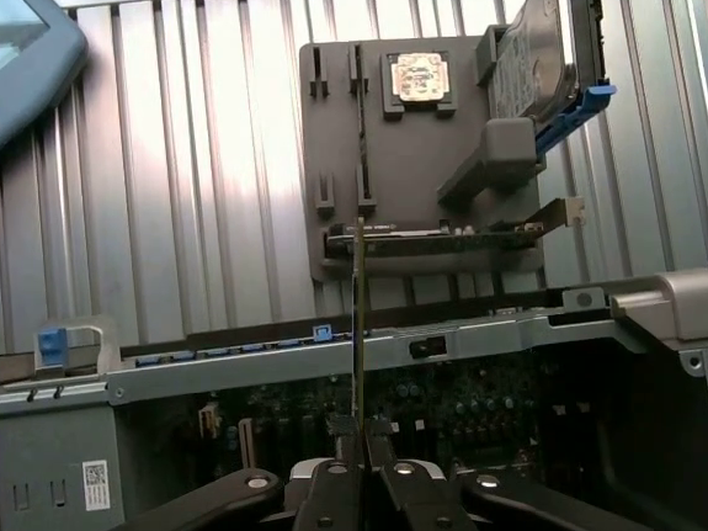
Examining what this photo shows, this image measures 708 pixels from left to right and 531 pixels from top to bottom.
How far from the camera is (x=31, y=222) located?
42.7cm

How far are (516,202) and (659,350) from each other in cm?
19.3

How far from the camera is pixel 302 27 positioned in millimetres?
459

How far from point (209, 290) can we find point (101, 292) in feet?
0.320

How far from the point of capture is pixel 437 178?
1.434 feet

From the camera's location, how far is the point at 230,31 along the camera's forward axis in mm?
457

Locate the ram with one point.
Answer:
(360, 325)

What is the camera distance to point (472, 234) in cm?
35.4

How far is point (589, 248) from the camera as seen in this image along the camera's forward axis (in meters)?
0.445

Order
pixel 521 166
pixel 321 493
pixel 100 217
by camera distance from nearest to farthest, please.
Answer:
pixel 321 493, pixel 521 166, pixel 100 217

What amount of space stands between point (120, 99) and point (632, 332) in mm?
453

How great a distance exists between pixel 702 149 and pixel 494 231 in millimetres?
241

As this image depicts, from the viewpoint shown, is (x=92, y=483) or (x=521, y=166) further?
(x=521, y=166)

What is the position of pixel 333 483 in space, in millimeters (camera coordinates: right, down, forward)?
(-4, 46, 100)

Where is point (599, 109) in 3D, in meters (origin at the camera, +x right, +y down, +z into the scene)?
(0.147, -0.094, 0.298)

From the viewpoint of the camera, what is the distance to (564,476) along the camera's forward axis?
1.315 ft

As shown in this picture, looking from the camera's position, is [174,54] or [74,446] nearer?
[74,446]

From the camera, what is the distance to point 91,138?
0.438 metres
